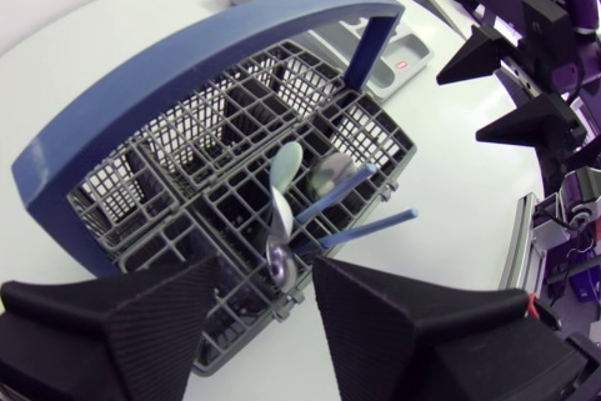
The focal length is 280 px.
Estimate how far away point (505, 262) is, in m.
0.32
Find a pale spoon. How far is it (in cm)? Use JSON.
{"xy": [285, 183], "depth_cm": 13.9}
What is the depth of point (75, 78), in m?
0.31
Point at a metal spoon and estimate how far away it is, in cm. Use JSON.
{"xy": [331, 173], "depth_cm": 14.8}
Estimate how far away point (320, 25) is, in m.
0.09
